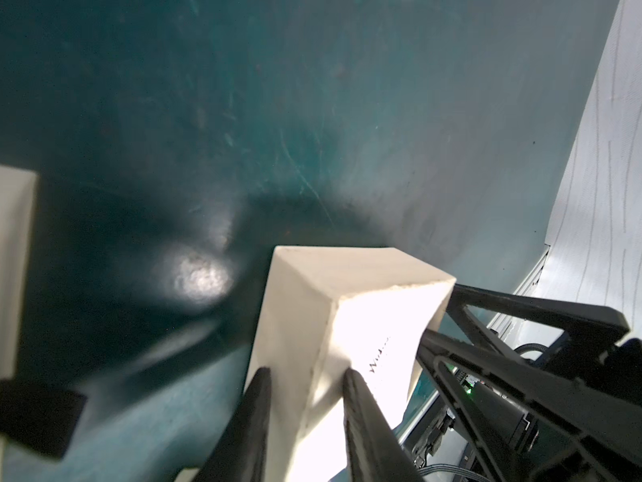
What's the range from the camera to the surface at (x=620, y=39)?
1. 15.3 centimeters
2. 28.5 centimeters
2
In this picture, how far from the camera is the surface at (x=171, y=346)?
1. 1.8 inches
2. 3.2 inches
2
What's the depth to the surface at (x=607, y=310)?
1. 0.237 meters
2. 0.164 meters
2
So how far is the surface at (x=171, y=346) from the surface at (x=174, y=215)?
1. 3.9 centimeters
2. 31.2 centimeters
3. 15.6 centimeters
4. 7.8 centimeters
1
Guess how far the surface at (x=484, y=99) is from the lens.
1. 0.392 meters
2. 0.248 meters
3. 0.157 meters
3
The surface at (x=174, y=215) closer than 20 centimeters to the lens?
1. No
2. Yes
2
